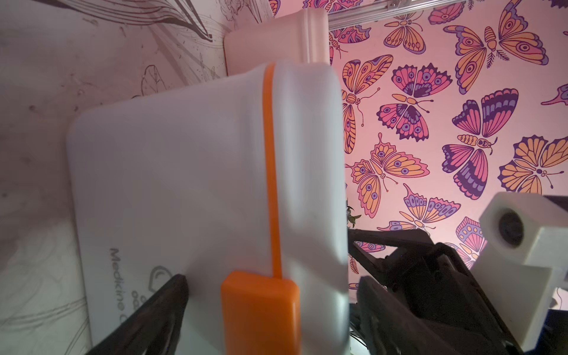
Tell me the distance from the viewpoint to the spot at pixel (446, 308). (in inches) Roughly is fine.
6 in.
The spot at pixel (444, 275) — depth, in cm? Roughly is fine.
16 cm.
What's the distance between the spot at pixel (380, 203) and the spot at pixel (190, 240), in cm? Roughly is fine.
73 cm.
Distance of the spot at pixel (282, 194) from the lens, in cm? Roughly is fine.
8 cm.
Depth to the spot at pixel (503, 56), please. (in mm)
576 mm.
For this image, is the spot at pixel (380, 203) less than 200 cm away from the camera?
Yes.
